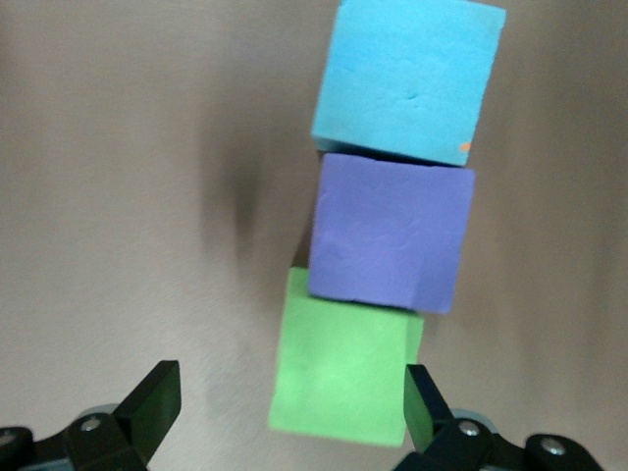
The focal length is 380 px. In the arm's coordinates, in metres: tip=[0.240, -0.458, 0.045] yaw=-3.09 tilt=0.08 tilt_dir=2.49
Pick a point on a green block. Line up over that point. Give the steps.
Green block: at (345, 352)
Going straight down, the gripper lands at: (293, 383)
Error right in the image: about 0.023 m
Error up in the image: about 0.014 m
Image right, in the arm's axes = (cos(yaw), sin(yaw)) = (cos(-3.09), sin(-3.09)) = (-0.999, -0.052)
Image up, in the arm's axes = (-sin(yaw), cos(yaw)) = (0.052, -0.999)
Move = error right * image right + error up * image up = 0.023 * (-0.999, -0.052) + 0.014 * (0.052, -0.999) = (-0.022, -0.015) m
Target = tip + move = (0.240, -0.458) + (-0.022, -0.015) = (0.218, -0.473) m
Length of the move = sqrt((-0.022)^2 + (-0.015)^2) = 0.027 m
Lined up before the move (within 0.02 m)? 0.027 >= 0.02, so no
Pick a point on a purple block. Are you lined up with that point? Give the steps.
Purple block: at (391, 220)
Going straight down, the gripper lands at: (293, 383)
Error right in the image: about 0.041 m
Error up in the image: about 0.070 m
Image right, in the arm's axes = (cos(yaw), sin(yaw)) = (cos(-3.09), sin(-3.09)) = (-0.999, -0.052)
Image up, in the arm's axes = (-sin(yaw), cos(yaw)) = (0.052, -0.999)
Move = error right * image right + error up * image up = 0.041 * (-0.999, -0.052) + 0.070 * (0.052, -0.999) = (-0.037, -0.072) m
Target = tip + move = (0.240, -0.458) + (-0.037, -0.072) = (0.203, -0.530) m
Length of the move = sqrt((-0.037)^2 + (-0.072)^2) = 0.081 m
Lined up (within 0.02 m)? 0.081 >= 0.02, so no
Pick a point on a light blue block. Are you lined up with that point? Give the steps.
Light blue block: at (410, 61)
Going straight down, the gripper lands at: (293, 383)
Error right in the image: about 0.048 m
Error up in the image: about 0.131 m
Image right, in the arm's axes = (cos(yaw), sin(yaw)) = (cos(-3.09), sin(-3.09)) = (-0.999, -0.052)
Image up, in the arm's axes = (-sin(yaw), cos(yaw)) = (0.052, -0.999)
Move = error right * image right + error up * image up = 0.048 * (-0.999, -0.052) + 0.131 * (0.052, -0.999) = (-0.041, -0.133) m
Target = tip + move = (0.240, -0.458) + (-0.041, -0.133) = (0.199, -0.591) m
Length of the move = sqrt((-0.041)^2 + (-0.133)^2) = 0.139 m
Lined up (within 0.02 m)? 0.139 >= 0.02, so no
